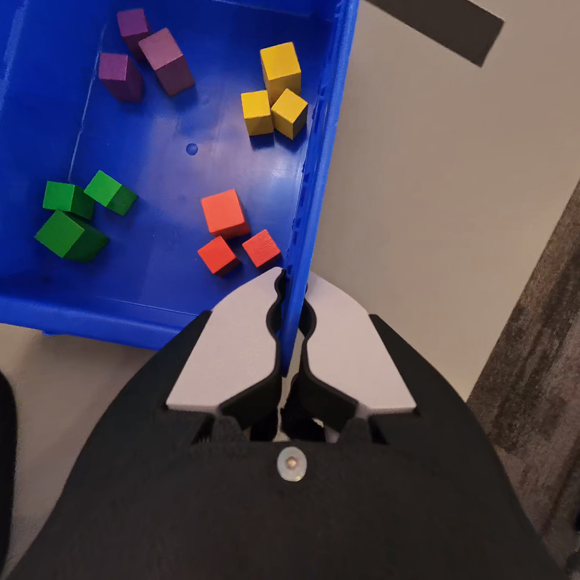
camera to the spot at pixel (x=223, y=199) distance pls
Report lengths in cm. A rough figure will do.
Estimated at 18 cm.
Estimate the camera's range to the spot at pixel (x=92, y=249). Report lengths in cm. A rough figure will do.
The spot at pixel (x=92, y=249) sits about 19 cm away.
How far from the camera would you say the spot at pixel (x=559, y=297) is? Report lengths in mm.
Estimated at 935 mm.
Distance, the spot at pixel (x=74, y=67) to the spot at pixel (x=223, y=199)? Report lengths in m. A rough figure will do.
My estimate is 0.15 m.
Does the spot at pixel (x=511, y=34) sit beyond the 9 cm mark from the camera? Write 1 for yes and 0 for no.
1
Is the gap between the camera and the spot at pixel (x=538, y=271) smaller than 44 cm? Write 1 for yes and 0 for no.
0
